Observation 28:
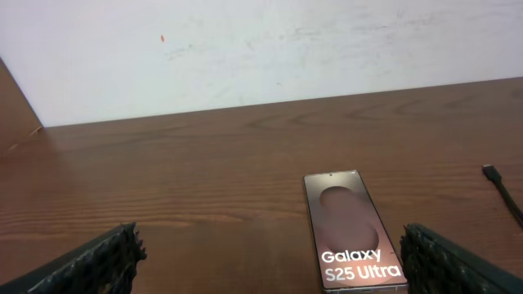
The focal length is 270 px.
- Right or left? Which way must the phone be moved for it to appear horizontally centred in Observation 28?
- Left.
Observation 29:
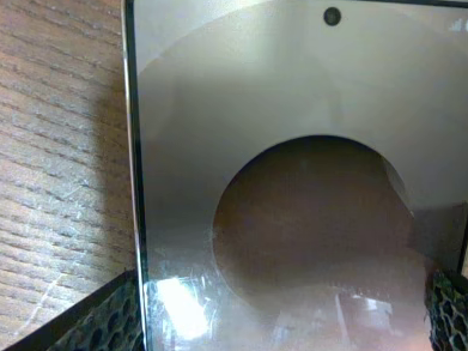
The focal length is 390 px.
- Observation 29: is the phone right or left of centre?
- Right.
